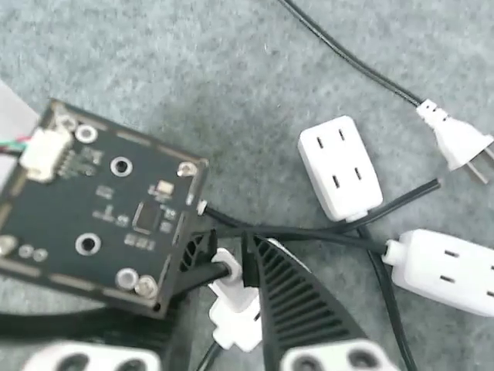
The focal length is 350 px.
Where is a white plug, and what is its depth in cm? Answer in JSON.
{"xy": [335, 158], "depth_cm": 18.1}
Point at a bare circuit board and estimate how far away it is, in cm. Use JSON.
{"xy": [100, 197], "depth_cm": 8.5}
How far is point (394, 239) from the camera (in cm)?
18.9
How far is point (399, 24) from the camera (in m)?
0.218
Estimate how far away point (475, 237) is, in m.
0.186
